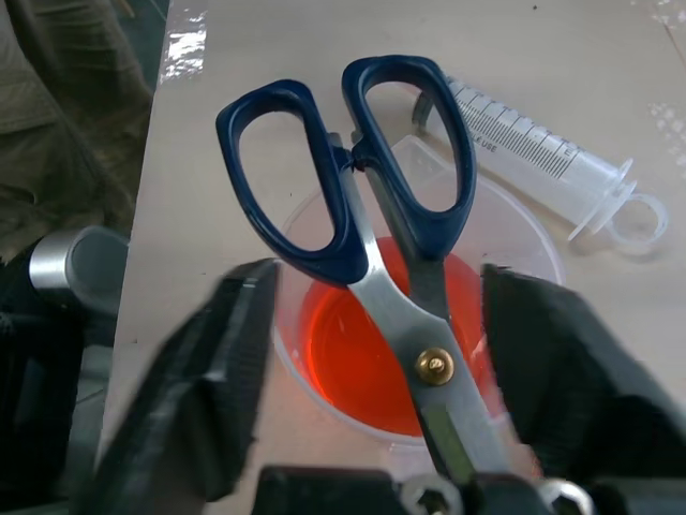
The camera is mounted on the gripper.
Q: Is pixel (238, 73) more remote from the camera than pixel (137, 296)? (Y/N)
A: Y
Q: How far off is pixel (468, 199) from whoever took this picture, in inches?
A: It's 4.7 inches away.
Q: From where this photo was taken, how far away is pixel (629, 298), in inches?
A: Roughly 8.5 inches.
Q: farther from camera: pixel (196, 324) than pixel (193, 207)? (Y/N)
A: N
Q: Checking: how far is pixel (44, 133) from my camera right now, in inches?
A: Roughly 19.7 inches from the viewpoint.
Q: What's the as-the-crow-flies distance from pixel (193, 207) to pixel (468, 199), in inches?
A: Approximately 7.5 inches.
